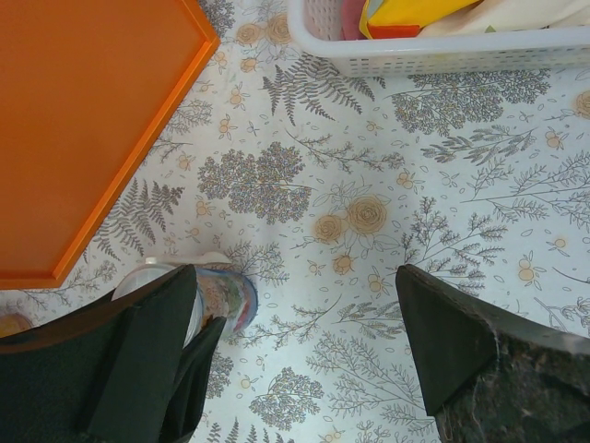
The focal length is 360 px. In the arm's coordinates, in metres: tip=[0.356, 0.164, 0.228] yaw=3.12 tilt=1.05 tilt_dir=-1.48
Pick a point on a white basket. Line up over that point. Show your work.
White basket: at (314, 18)
Spot straight below the gripper: (339, 279)
Error right in the picture: about -0.011 m
Error up in the picture: about 0.230 m
Picture right, in the arm's axes = (cos(yaw), sin(yaw)) = (cos(3.12), sin(3.12)) = (-1.000, 0.022)
Picture up, in the arm's axes = (-sin(yaw), cos(yaw)) = (-0.022, -1.000)
Move = error right * picture right + error up * picture up = -0.011 * (-1.000, 0.022) + 0.230 * (-0.022, -1.000) = (0.006, -0.230) m
New position = tip + move = (0.356, 0.164) + (0.006, -0.230) = (0.362, -0.066) m
Length of the move = sqrt(0.006^2 + (-0.230)^2) = 0.230 m
Lined up before moving (within 0.02 m)? 0.230 >= 0.02, so no
